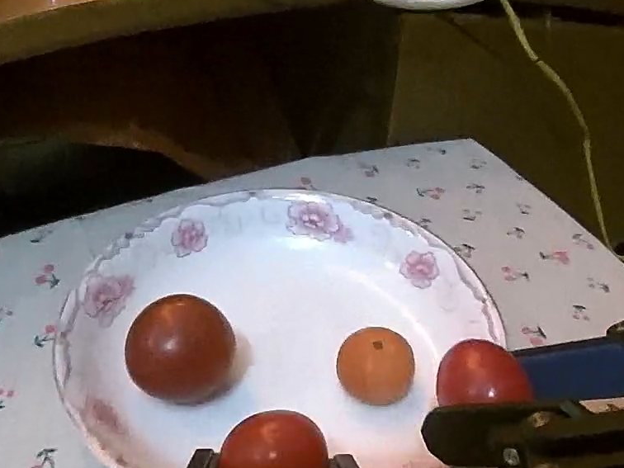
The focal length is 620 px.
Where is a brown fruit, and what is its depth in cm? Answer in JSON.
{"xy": [376, 363], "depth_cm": 23.9}
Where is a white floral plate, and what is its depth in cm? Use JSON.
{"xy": [299, 270], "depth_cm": 30.5}
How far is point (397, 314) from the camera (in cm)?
28.6
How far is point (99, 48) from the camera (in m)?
0.395
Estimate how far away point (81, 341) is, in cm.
24.6
